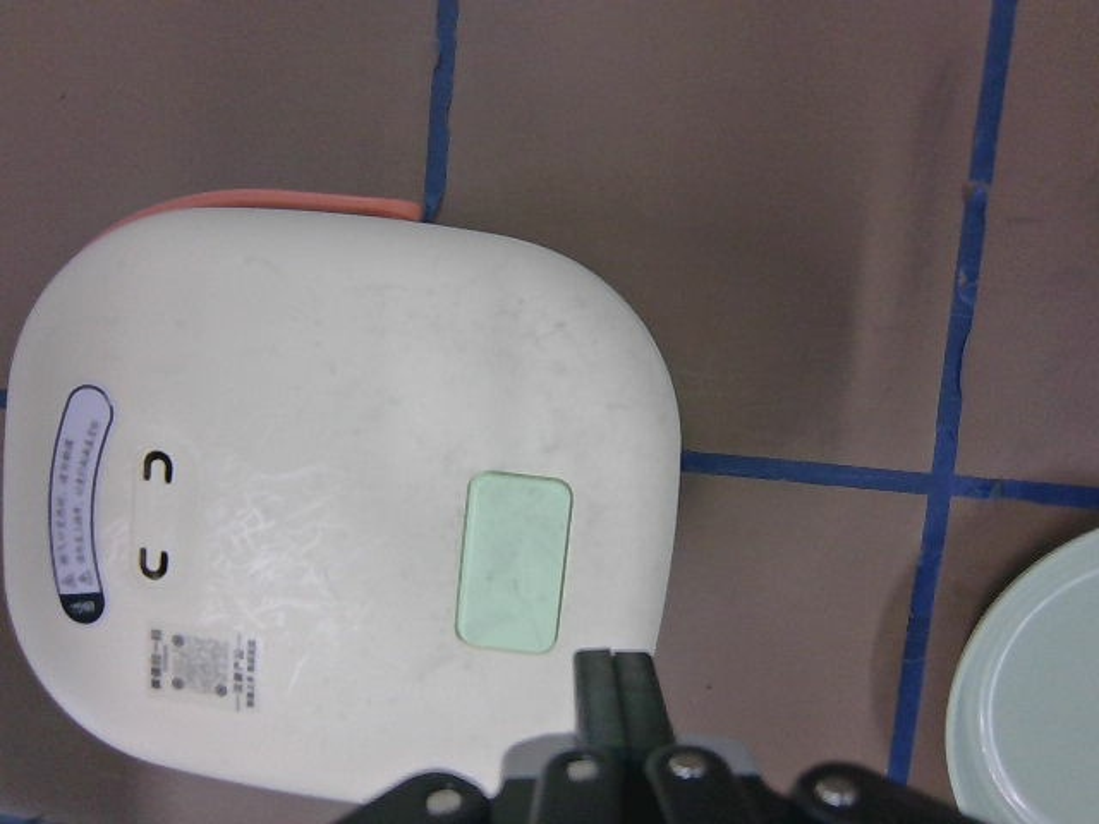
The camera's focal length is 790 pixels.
Query: Work out how long the pale green rectangular button @ (512, 560) is. In inches, please. A rough figure will do. Leave out the unit.
Result: 2
Query: What's the actual width across the pale green rectangular button @ (512, 560) in inches? A rough figure will do. Leave out the unit.
Result: 1
